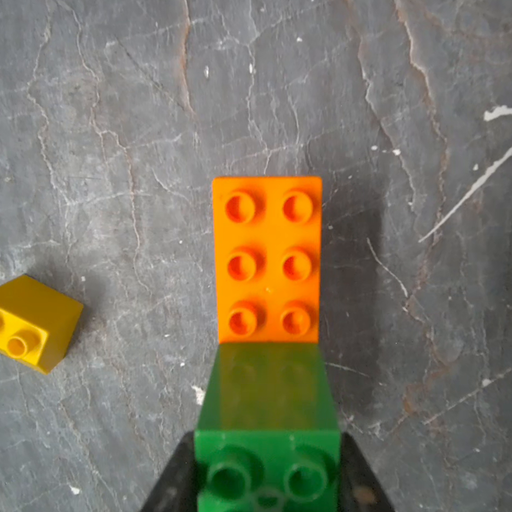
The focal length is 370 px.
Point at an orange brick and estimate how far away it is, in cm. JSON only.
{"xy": [266, 210], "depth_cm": 10.7}
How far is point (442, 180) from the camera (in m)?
0.159
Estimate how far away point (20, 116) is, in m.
0.156
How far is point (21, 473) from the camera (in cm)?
19.6
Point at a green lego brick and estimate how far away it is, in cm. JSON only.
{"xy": [266, 434], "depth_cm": 7.8}
